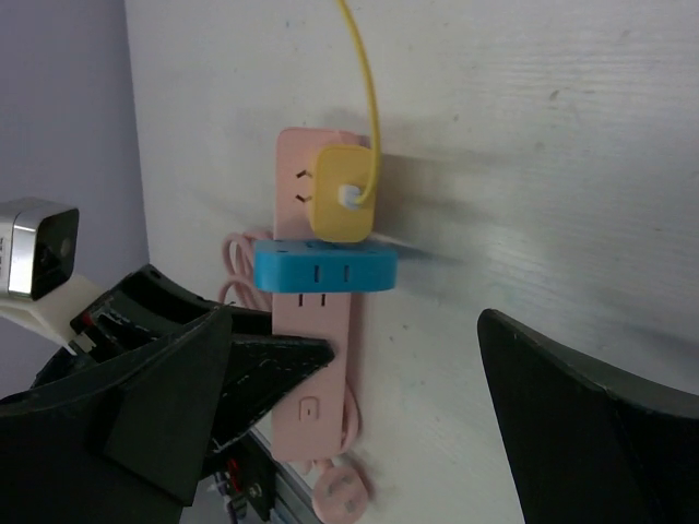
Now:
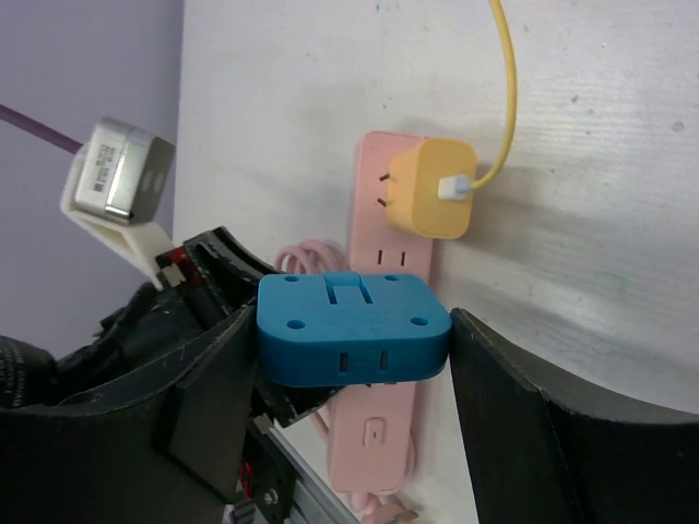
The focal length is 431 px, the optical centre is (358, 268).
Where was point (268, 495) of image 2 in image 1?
[252, 489]
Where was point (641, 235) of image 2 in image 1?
[523, 244]
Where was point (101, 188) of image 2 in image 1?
moved
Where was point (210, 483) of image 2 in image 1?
on the gripper
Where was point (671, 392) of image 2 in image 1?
hidden
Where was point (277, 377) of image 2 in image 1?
moved
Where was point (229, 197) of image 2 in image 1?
[187, 211]
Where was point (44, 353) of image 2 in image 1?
moved
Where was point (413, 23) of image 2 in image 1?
[318, 39]
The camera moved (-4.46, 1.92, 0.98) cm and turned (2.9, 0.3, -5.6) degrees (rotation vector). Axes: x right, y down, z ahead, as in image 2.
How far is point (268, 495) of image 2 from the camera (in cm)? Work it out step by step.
Match in image 1: (252, 489)
Lens distortion: small
With the camera's turn undone = (252, 489) rotated by (-2.9, -0.3, 5.6) degrees = (224, 506)
Shift in x = 224 − 268 = -44 px
Pixels from centre = 224 − 358 = -134 px
Depth = (focal length × move right − pixels from centre × move ahead) ÷ shift = (431 × (-4.46) − (-134) × 0.98) ÷ (-44) = (-1922.26 − (-131.32)) ÷ (-44) = -1790.94 ÷ (-44) = 40.7 cm
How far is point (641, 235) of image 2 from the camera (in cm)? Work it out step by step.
Match in image 1: (523, 244)
Lens distortion: small
With the camera's turn undone = (523, 244) rotated by (-2.9, -0.3, 5.6) degrees = (521, 282)
Shift in x = 521 − 641 = -120 px
Pixels from centre = 521 − 358 = 163 px
Depth = (focal length × move right − pixels from centre × move ahead) ÷ shift = (431 × (-4.46) − 163 × 0.98) ÷ (-120) = (-1922.26 − 159.74) ÷ (-120) = -2082 ÷ (-120) = 17.4 cm
